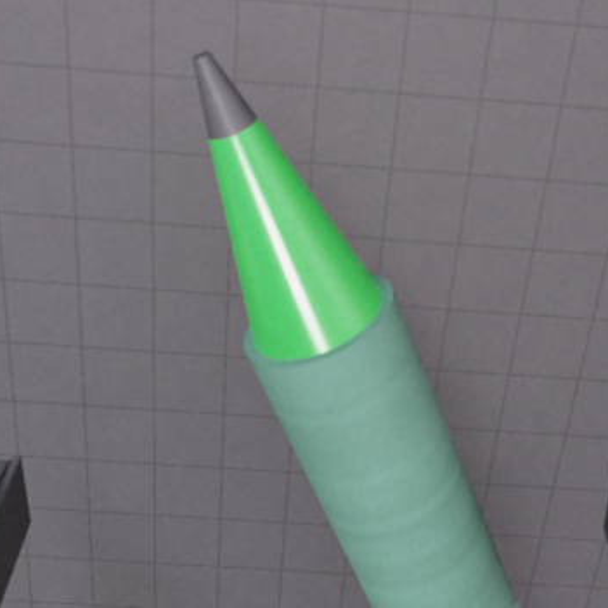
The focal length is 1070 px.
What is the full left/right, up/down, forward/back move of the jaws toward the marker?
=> 0.3 centimeters right, 2.1 centimeters up, 0.8 centimeters back
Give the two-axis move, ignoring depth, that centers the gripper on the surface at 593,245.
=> 3.1 centimeters right, 2.7 centimeters up
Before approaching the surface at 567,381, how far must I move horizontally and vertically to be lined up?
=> 3.0 centimeters right, 0.9 centimeters up
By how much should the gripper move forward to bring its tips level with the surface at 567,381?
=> 0.9 centimeters
